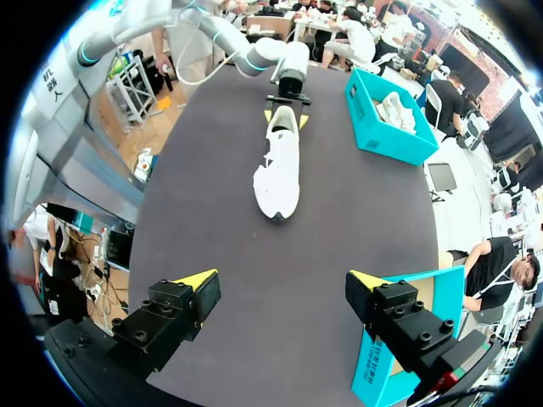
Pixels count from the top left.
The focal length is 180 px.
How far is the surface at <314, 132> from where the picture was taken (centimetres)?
53.7 centimetres.
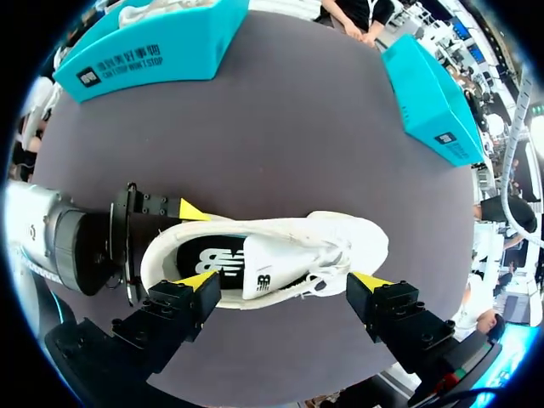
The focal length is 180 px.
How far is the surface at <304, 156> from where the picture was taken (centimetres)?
24.8 centimetres.
